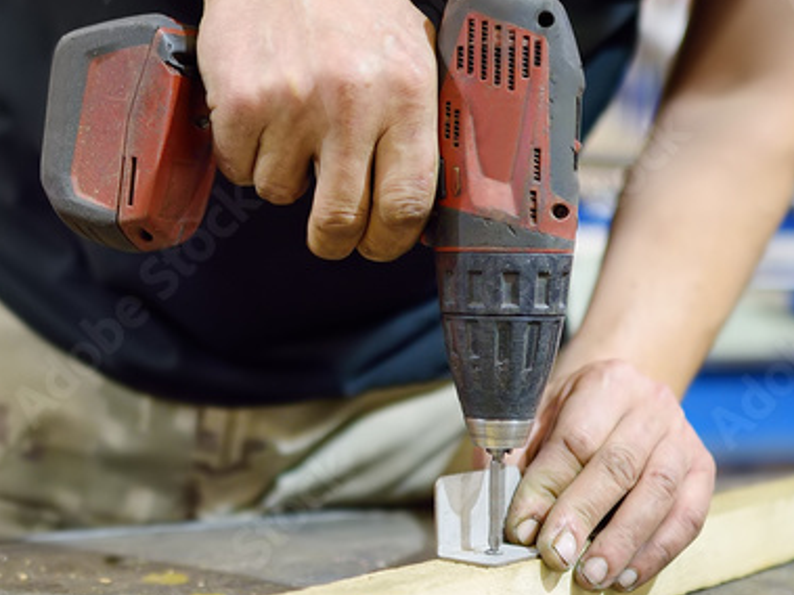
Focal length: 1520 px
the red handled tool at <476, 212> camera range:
24.2 in
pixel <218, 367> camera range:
33.7 in
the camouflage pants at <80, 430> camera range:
34.3 in
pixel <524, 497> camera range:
26.0 in
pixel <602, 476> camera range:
25.9 in
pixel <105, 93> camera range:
23.7 in
